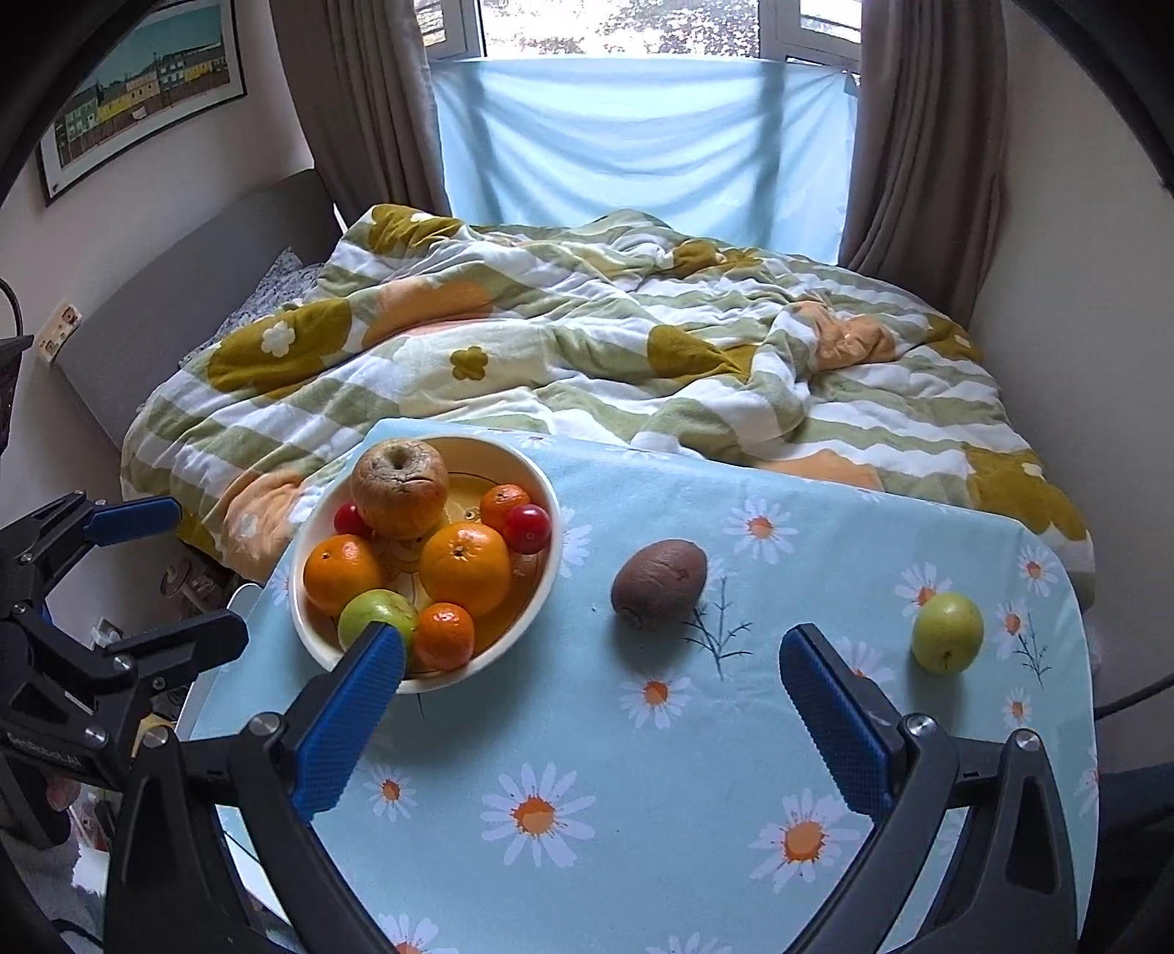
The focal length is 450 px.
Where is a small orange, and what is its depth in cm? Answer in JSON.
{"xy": [462, 558], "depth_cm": 24.3}
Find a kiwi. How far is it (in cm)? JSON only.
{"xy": [658, 584], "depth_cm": 24.8}
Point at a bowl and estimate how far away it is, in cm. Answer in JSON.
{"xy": [475, 461], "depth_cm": 33.4}
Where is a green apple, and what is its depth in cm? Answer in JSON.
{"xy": [947, 627], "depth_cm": 20.1}
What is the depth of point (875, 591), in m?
0.266
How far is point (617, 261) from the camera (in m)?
0.909
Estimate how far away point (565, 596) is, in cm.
28.5
